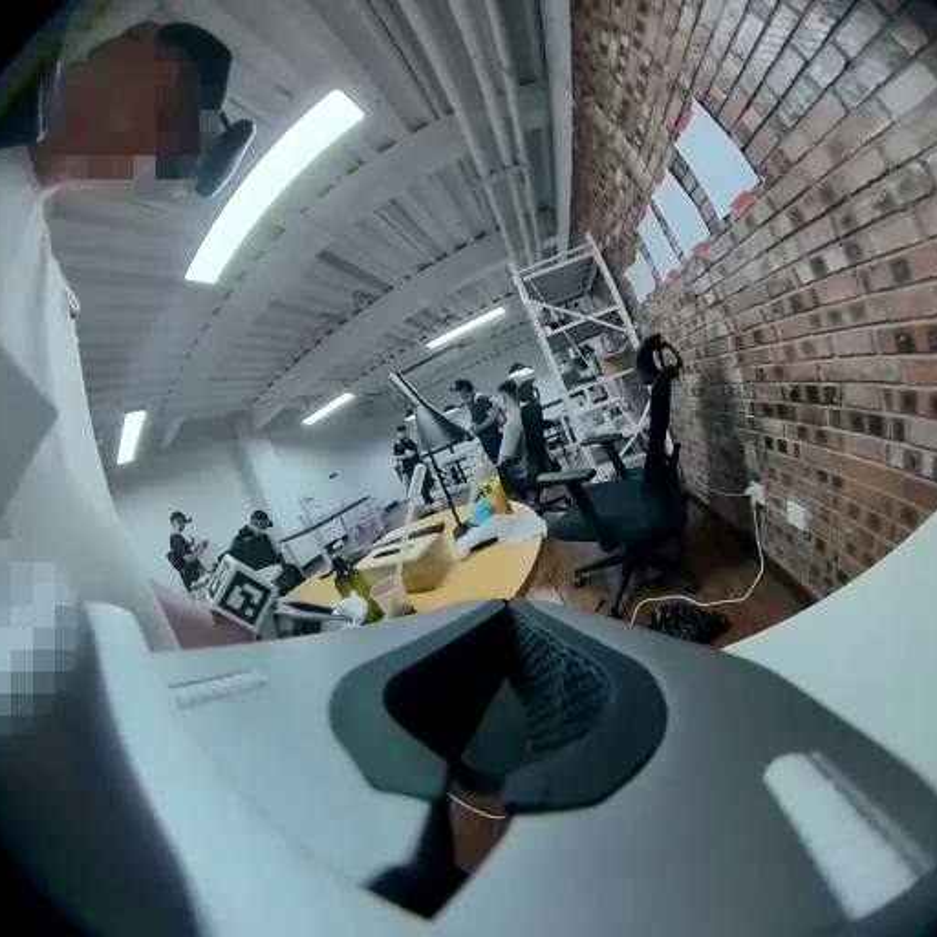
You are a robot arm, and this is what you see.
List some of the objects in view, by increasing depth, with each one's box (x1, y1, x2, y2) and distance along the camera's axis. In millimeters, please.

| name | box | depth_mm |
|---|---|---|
| green bottle | [331, 556, 382, 624] | 481 |
| beige storage box | [357, 533, 454, 593] | 576 |
| white plastic bag | [456, 501, 547, 560] | 673 |
| black desk lamp | [388, 372, 470, 538] | 689 |
| yellow bottle | [474, 454, 512, 514] | 793 |
| black bag | [650, 604, 730, 644] | 878 |
| black office chair | [536, 335, 688, 617] | 1019 |
| beige storage box | [598, 348, 635, 377] | 1712 |
| black office chair | [509, 381, 569, 514] | 2298 |
| white metal shelf rack | [511, 234, 646, 478] | 2410 |

